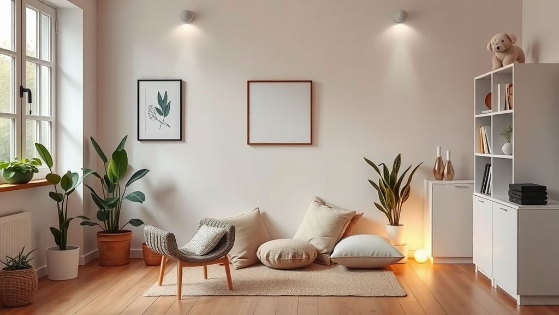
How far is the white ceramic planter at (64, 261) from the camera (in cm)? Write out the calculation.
Edges: (67, 245), (67, 279)
Physical size ≈ 30.1 cm
Size in the image = 279 − 245 = 34 px
Focal length ≈ 520 px
Distance from the camera = focal length × physical size ÷ size in the image = 520 × 30.1 ÷ 34 = 460.4 cm
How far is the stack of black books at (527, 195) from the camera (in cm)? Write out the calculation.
Edges: (508, 193), (547, 193)
Physical size ≈ 29.1 cm
Size in the image = 547 − 508 = 39 px
Distance from the camera = focal length × physical size ÷ size in the image = 520 × 29.1 ÷ 39 = 388.0 cm
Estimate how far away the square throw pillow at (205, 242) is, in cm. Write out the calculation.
Edges: (179, 249), (226, 229)
Physical size ≈ 41.7 cm
Size in the image = √((226 − 179)² + (249 − 229)²) = 51 px
Distance from the camera = focal length × physical size ÷ size in the image = 520 × 41.7 ÷ 51 = 425.2 cm
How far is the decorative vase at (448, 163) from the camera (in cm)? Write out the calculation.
Edges: (449, 150), (449, 180)
Physical size ≈ 30.2 cm
Size in the image = 180 − 150 = 30 px
Distance from the camera = focal length × physical size ÷ size in the image = 520 × 30.2 ÷ 30 = 523.5 cm
